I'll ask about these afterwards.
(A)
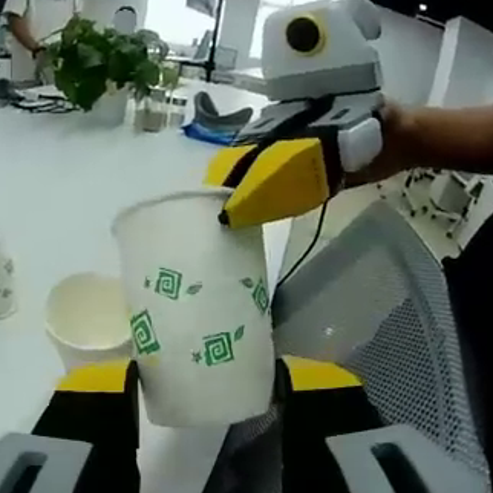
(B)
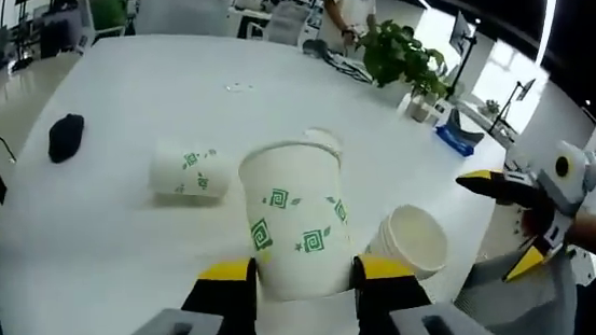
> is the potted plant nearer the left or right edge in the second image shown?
Right.
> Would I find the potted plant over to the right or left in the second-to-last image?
Left.
